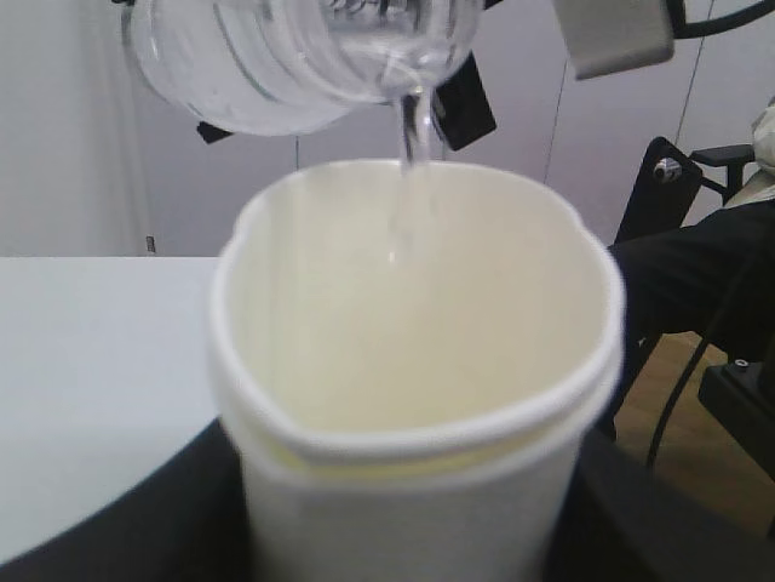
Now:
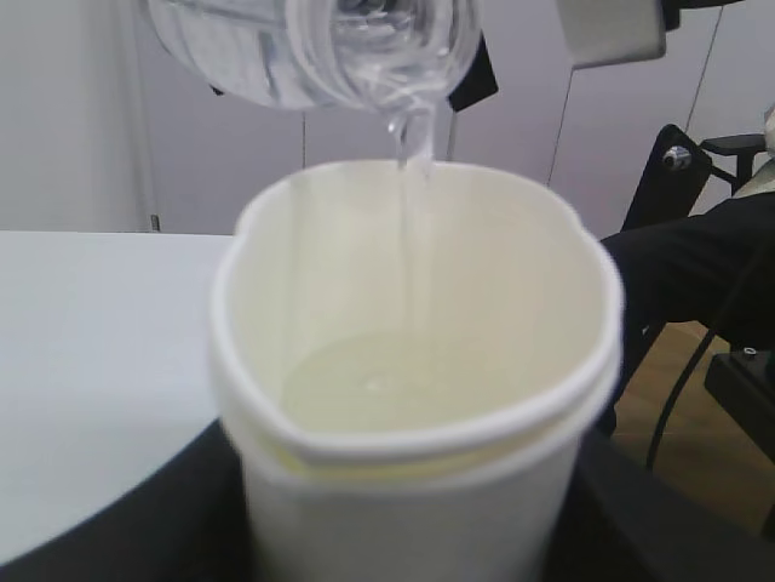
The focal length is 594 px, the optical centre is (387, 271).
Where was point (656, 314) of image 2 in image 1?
[653, 325]
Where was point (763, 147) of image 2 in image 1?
[752, 157]
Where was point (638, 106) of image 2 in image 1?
[628, 119]
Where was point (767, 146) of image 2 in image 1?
[756, 156]
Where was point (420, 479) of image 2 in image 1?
moved
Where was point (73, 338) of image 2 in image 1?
[68, 363]
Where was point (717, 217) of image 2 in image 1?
[708, 227]
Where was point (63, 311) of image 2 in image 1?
[58, 335]
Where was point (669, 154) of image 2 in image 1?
[659, 166]
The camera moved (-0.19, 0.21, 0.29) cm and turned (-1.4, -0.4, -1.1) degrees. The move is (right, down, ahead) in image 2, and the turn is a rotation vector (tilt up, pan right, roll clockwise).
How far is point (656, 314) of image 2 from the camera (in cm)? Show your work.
In image 1: (653, 325)
Lens distortion: small
Corrected for the turn = (653, 325) rotated by (1.4, 0.4, 1.1) degrees = (656, 316)
Shift in y = 316 - 314 = 2 px, too small to triangulate
Depth ≈ 102.2 cm
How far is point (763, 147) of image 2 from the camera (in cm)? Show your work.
In image 1: (752, 157)
Lens distortion: small
Corrected for the turn = (752, 157) rotated by (1.4, 0.4, 1.1) degrees = (762, 148)
Shift in x = 762 - 763 = -1 px, too small to triangulate
Depth ≈ 121.1 cm
